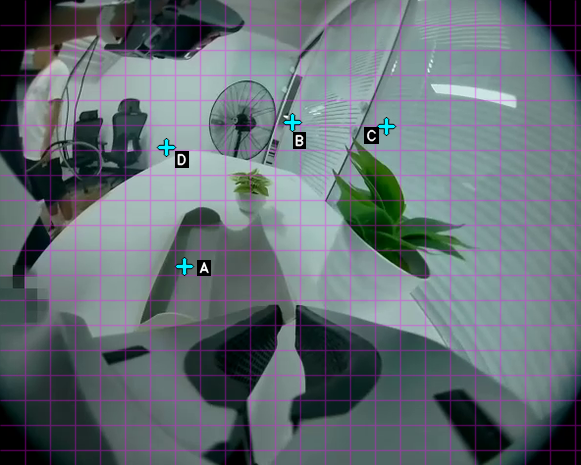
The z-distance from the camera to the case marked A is 140 millimetres.
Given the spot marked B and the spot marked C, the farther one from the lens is the spot marked B.
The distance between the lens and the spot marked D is 1641 millimetres.
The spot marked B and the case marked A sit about 1342 millimetres from each other.
